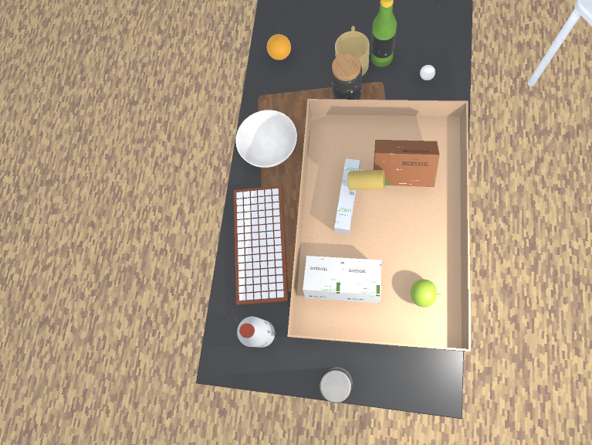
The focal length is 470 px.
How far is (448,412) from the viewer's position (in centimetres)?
103.8

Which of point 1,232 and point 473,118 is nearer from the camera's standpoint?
point 473,118

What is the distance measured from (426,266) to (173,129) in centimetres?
134.2

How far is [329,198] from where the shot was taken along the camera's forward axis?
3.944 ft

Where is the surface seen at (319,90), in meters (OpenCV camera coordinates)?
(0.064, -0.365, 1.293)

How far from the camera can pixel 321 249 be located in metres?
1.169

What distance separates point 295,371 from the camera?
110.2 cm

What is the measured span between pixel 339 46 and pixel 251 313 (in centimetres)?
74.8

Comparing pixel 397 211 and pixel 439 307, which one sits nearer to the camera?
pixel 439 307

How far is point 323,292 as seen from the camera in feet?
3.521

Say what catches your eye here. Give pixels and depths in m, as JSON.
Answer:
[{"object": "ball", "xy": [427, 73], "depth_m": 1.228}, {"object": "bowl", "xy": [266, 138], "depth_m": 1.269}, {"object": "jar", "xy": [336, 385], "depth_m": 0.951}, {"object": "bottle", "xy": [255, 332], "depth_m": 0.994}]

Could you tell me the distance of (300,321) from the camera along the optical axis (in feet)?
3.702

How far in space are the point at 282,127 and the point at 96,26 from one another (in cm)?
149.5

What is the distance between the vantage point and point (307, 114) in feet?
3.919

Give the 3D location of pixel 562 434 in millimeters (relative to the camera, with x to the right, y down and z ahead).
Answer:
(888, 707, 1539)

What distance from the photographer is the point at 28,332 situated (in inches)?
73.39

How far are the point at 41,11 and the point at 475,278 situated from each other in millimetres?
2350

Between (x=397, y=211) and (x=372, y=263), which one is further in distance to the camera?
(x=397, y=211)
